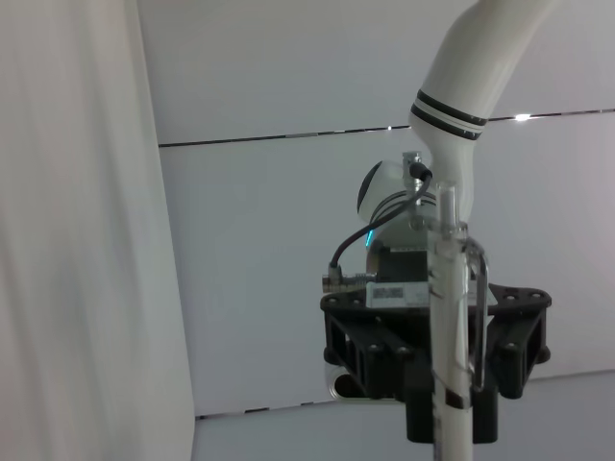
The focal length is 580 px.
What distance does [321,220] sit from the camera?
2.699 feet

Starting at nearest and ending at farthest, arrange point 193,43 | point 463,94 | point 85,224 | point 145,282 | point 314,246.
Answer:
point 463,94, point 85,224, point 145,282, point 193,43, point 314,246

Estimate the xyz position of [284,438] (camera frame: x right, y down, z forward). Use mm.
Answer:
(-42, 293, 828)

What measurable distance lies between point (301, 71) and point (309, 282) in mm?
296

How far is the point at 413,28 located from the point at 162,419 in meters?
0.554

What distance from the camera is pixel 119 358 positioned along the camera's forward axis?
46.5 centimetres

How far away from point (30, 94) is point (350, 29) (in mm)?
497

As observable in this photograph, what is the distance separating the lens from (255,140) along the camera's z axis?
790mm

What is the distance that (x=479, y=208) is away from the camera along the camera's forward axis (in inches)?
32.98

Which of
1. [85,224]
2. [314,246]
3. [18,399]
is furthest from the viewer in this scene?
[314,246]

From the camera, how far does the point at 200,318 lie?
33.26 inches

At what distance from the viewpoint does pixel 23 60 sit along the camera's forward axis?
320 mm

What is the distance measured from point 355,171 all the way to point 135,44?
327mm

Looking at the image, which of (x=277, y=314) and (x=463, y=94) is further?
(x=277, y=314)

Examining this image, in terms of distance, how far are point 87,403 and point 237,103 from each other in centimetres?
47.9

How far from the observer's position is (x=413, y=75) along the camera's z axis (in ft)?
2.519

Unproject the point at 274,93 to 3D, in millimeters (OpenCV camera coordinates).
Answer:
(-52, -181, 764)

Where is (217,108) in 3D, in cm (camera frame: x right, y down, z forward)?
(-12.6, -16.2, 76.3)

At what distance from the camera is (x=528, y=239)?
86.0cm

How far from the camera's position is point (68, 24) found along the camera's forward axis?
408 mm

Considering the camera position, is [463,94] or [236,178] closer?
[463,94]

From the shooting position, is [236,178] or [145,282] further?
[236,178]

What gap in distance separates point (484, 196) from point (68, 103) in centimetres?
60.3
